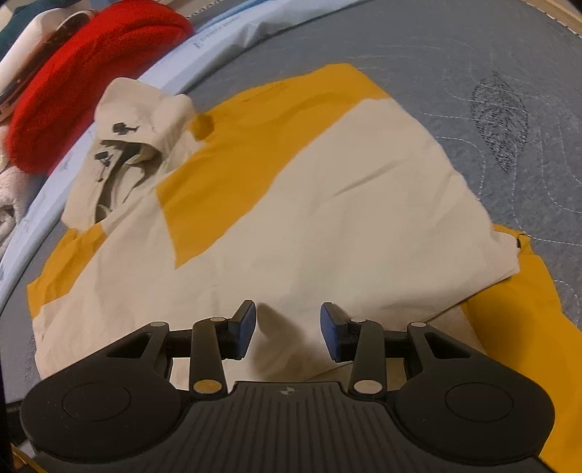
Prompt: Estimate depth: the light blue sheet strip at (232, 32). (Unit: metres)
Response: Around 0.404 meters

Prompt: What is the direct line distance between the light blue sheet strip at (232, 32) and the spot at pixel (327, 371)? (Unit: metres)
Response: Around 0.563 meters

Prompt: depth of the spot at pixel (132, 177)
(Unit: metres)
Response: Around 0.311 meters

